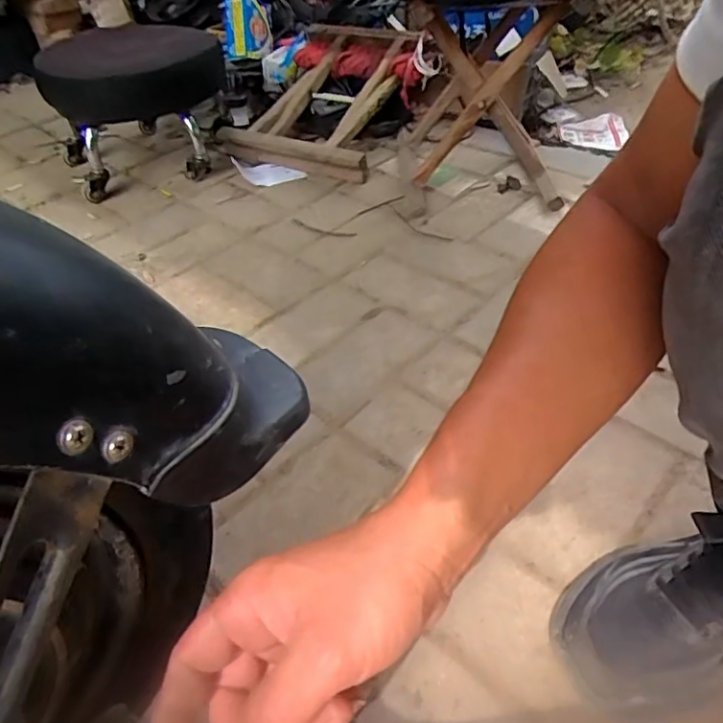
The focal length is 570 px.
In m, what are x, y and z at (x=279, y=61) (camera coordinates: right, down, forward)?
(-0.189, -0.691, 1.308)

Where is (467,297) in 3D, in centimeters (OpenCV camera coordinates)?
(14.6, -8.8, 78.2)

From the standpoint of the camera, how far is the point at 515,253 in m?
0.838

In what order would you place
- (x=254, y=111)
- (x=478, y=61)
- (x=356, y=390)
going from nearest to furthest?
(x=356, y=390) < (x=478, y=61) < (x=254, y=111)

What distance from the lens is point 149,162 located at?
3.855 feet

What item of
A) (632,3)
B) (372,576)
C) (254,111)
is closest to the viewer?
(372,576)

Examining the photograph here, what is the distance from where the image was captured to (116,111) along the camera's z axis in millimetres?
986

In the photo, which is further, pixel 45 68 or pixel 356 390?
pixel 45 68

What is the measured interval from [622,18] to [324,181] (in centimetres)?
109.1

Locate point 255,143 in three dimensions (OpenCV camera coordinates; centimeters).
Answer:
(-20.7, -42.5, 110.5)

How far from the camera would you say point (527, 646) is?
0.449 m

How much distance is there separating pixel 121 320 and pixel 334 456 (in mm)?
426

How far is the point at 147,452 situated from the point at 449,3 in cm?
76.7

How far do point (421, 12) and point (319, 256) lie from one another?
35.0cm

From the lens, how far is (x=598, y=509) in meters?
0.520

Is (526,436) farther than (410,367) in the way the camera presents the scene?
No

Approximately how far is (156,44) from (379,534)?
1.072 meters

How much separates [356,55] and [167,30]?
370 millimetres

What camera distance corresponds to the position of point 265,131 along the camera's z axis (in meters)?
1.145

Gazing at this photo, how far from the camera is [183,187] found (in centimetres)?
108.4

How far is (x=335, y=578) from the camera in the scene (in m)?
0.224

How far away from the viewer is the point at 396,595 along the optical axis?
22.4cm

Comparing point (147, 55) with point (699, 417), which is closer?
point (699, 417)
